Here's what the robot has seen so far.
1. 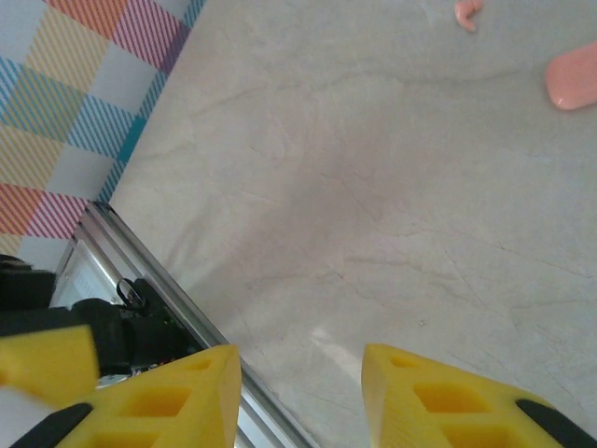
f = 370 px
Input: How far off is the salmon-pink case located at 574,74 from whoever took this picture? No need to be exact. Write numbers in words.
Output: Eleven inches.
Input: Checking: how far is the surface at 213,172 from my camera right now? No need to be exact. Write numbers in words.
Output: Twenty inches.
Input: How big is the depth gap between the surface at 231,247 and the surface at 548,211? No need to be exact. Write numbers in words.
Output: Seven inches.
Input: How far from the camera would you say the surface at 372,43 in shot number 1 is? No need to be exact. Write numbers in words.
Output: Sixteen inches.
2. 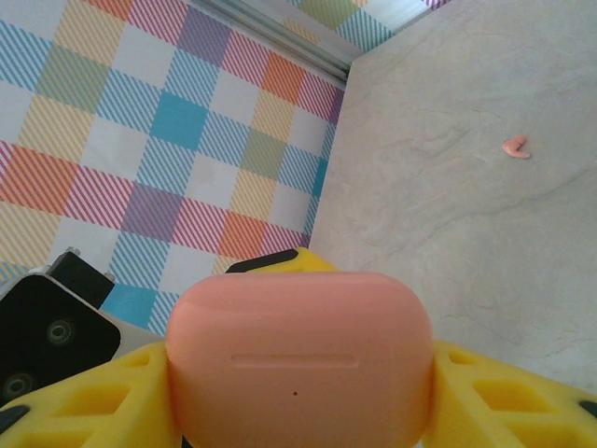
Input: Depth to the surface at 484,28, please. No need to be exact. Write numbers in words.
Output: Nineteen inches.
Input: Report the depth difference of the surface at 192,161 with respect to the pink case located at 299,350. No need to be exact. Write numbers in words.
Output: Twenty-four inches.
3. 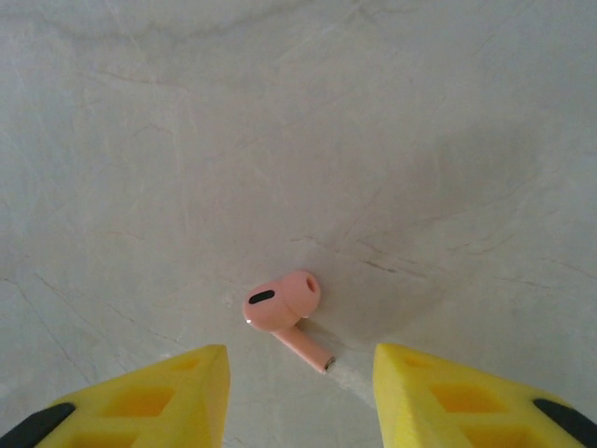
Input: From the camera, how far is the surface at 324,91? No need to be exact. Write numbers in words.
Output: Four inches.
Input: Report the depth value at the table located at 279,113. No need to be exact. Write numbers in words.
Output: Four inches.
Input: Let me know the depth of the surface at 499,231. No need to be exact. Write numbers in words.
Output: Four inches.
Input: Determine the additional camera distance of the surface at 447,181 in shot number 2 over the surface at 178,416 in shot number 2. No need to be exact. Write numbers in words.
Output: Sixteen inches.
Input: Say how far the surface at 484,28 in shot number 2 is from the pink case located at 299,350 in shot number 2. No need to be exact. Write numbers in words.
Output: Twenty-three inches.
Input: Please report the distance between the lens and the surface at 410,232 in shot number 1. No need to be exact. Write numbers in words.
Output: Fourteen inches.
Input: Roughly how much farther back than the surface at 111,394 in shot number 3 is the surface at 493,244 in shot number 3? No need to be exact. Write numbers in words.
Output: One inch.
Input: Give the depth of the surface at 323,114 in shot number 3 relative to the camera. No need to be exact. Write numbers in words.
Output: Four inches.
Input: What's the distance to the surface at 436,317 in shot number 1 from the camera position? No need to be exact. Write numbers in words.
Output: Thirteen inches.
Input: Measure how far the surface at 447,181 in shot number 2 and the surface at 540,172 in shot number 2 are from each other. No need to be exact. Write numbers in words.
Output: Five inches.
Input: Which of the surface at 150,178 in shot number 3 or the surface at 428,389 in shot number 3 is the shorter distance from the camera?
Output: The surface at 428,389 in shot number 3.
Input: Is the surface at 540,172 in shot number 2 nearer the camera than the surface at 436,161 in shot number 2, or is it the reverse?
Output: The surface at 540,172 in shot number 2.
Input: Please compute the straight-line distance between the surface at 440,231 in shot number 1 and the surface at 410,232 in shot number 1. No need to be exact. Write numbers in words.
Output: One inch.
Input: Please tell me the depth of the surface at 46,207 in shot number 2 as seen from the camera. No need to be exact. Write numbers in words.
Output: Twenty-two inches.
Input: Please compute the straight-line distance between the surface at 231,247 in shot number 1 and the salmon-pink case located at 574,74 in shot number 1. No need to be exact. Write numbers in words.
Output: Fifteen inches.
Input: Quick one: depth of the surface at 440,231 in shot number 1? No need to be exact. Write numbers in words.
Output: Thirteen inches.
